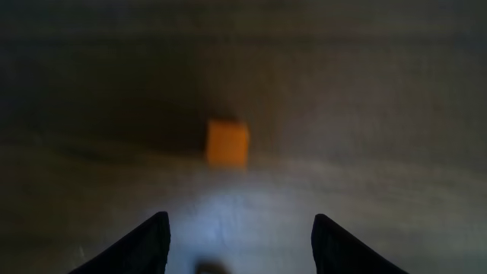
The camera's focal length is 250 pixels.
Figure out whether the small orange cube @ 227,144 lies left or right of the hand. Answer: left
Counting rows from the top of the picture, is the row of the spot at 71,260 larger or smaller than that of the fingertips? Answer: larger
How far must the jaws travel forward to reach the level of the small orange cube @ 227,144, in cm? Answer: 7.5 cm
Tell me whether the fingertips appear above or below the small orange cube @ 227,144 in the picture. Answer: below
